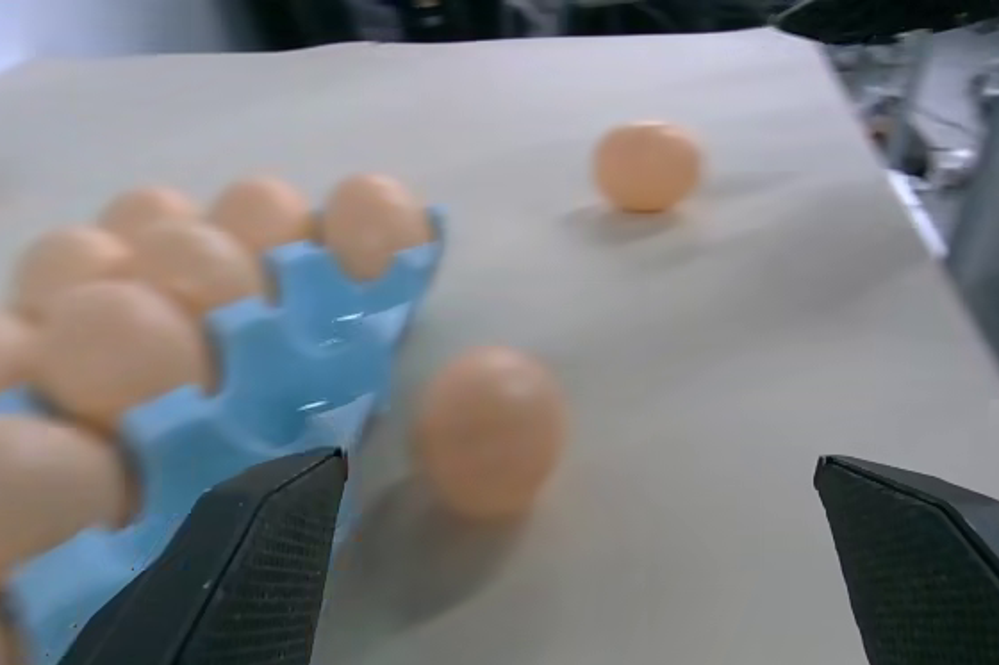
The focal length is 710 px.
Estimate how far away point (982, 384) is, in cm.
21.7
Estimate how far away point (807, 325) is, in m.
0.247
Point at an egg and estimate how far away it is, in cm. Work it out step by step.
Position in the image: (491, 410)
Edge pixels: (420, 409), (558, 455)
Size in the image = √((558 − 420)² + (455 − 409)²) = 145 px
Physical size ≈ 3.8 cm
Depth = focal length × physical size ÷ size in the image = 710 × 3.8 ÷ 145 = 18.6 cm
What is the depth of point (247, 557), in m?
0.068
